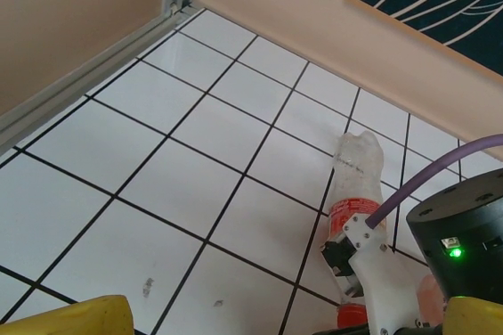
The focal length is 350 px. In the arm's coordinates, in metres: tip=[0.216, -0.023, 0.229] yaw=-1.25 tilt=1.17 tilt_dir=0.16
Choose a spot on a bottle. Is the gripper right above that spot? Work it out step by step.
Bottle: at (359, 157)
Spot straight below the gripper: below the image
Gap right in the image: about 0.191 m
Gap up in the image: about 0.311 m
Image right, in the arm's axes = (cos(yaw), sin(yaw)) = (cos(-1.25), sin(-1.25)) = (0.315, -0.949)
Image up, in the arm's axes = (-sin(yaw), cos(yaw)) = (0.949, 0.315)
Move = gap right * image right + gap up * image up = 0.191 * (0.315, -0.949) + 0.311 * (0.949, 0.315) = (0.355, -0.083) m
Target = tip + move = (0.216, -0.023) + (0.355, -0.083) = (0.571, -0.106) m
Distance to move = sqrt(0.355^2 + (-0.083)^2) = 0.365 m
Lined up (within 0.02 m)? 0.365 >= 0.02, so no
